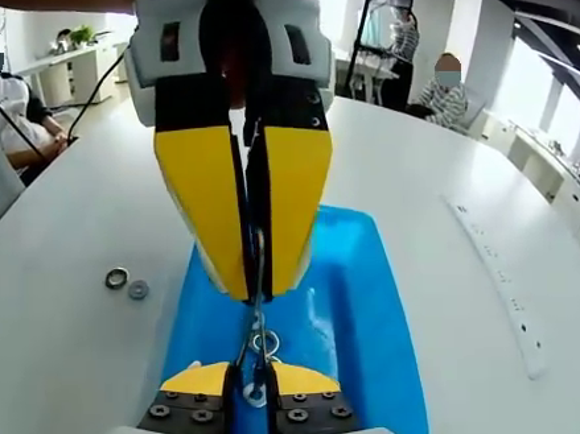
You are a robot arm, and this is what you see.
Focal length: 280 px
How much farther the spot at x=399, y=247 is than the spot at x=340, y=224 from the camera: 0.060 m.
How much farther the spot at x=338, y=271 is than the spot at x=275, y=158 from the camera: 0.145 m.
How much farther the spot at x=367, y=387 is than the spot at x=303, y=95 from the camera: 0.059 m.
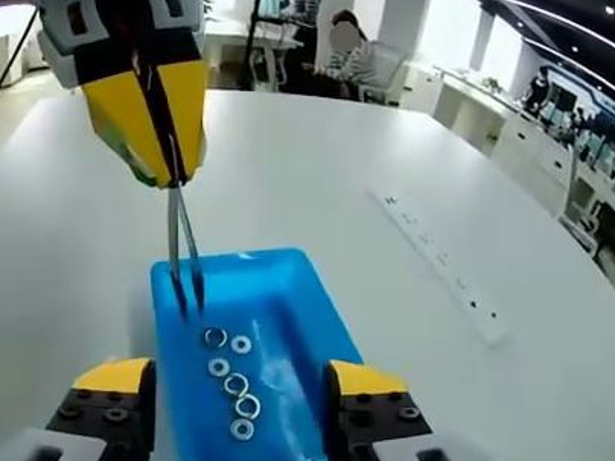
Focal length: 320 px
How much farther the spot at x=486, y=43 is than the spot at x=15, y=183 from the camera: 4.150 m.
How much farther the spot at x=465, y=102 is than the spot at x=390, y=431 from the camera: 2.777 m.
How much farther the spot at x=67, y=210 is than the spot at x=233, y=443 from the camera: 0.112 m.
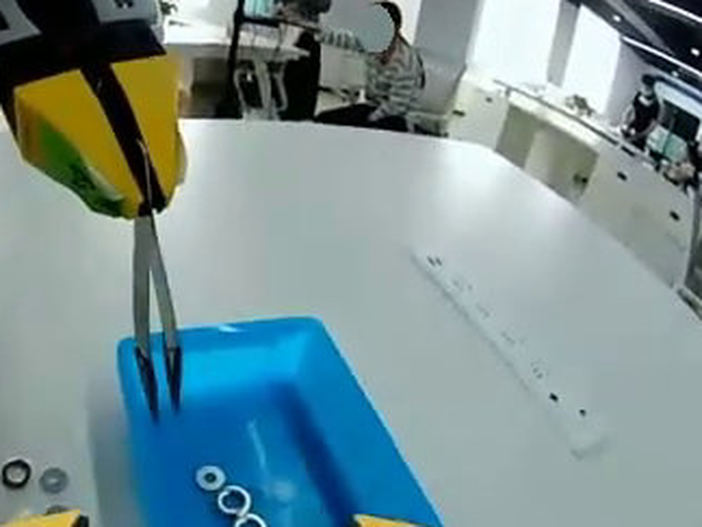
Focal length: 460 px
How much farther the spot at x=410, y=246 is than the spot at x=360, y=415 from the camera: 0.288 m.
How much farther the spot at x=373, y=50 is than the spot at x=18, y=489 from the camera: 1.977 m.
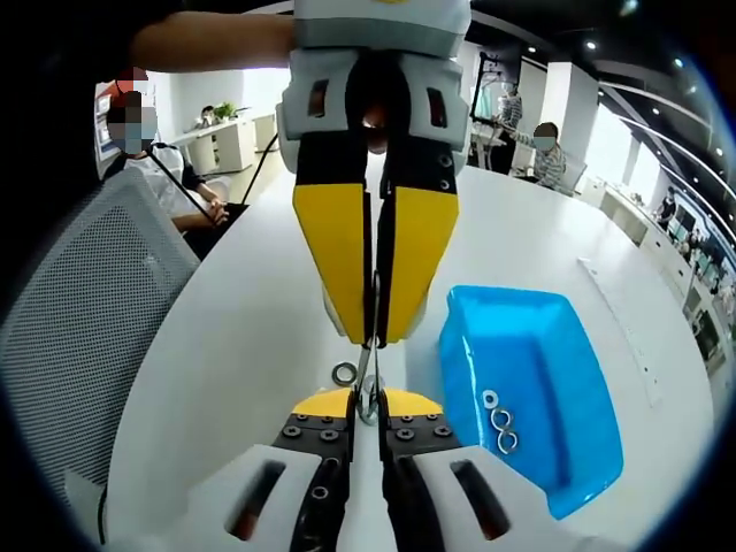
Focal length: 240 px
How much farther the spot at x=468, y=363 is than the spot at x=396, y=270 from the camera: 0.056 m.
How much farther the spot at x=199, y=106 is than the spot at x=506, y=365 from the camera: 2.316 m.
